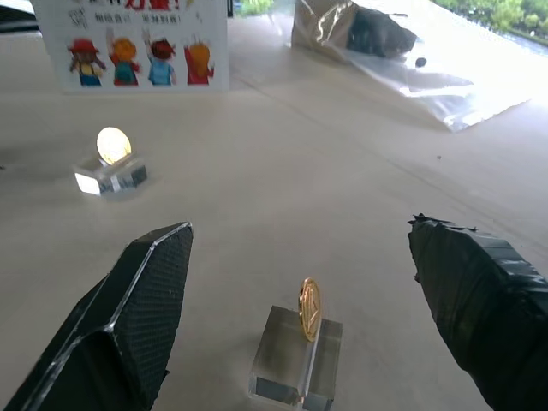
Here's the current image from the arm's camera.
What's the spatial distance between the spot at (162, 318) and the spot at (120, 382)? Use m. Best guess: 0.016 m.
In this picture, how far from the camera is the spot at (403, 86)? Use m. The depth is 0.368 m.
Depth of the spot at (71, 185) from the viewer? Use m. 0.232 m.
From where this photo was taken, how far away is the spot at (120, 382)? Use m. 0.064 m or so.
